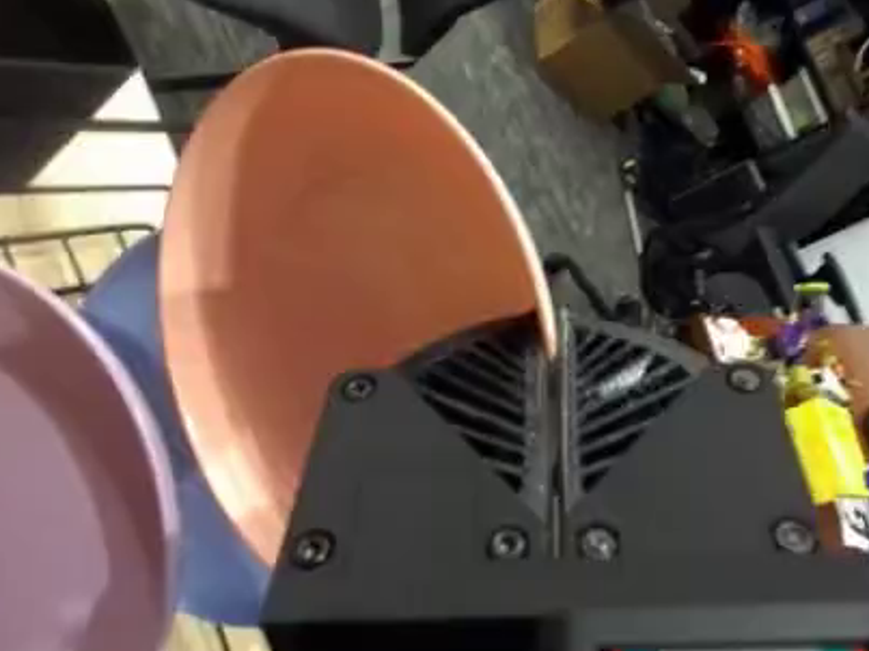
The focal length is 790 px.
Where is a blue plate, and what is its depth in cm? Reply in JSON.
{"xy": [225, 576], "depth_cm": 30.6}
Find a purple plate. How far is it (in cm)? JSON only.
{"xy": [14, 389], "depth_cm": 25.0}
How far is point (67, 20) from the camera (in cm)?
32.8
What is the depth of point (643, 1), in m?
3.135
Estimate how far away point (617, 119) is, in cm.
361.8
